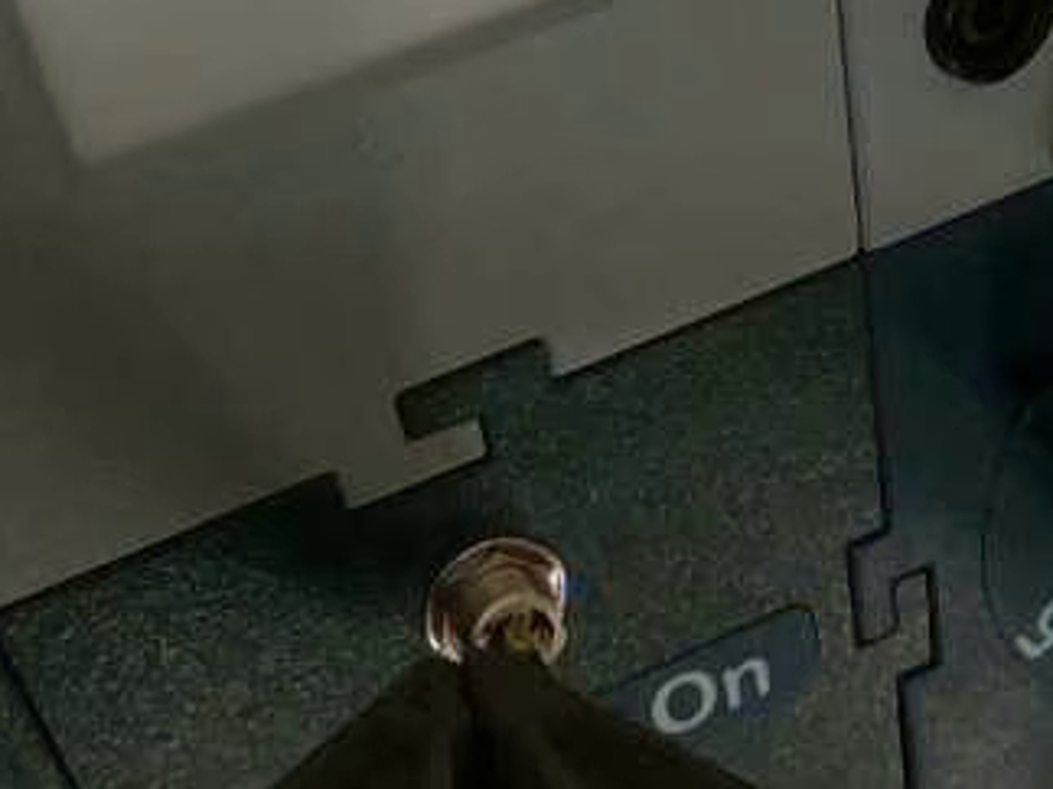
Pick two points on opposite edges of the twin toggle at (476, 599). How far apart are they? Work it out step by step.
True size ≈ 1.5 cm
Endpoints: (428, 598), (565, 602)
Apparent size = √((565 − 428)² + (602 − 598)²) = 137 px
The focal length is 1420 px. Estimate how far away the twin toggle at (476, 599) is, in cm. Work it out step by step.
Depth = focal length × true size ÷ apparent size = 1420 × 1.5 ÷ 137 = 15.5 cm
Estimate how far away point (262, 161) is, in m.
0.127
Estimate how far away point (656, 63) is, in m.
0.135
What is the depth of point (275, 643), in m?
0.151
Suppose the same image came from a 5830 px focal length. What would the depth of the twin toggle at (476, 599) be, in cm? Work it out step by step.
Depth = focal length × true size ÷ apparent size = 5830 × 1.5 ÷ 137 = 63.8 cm
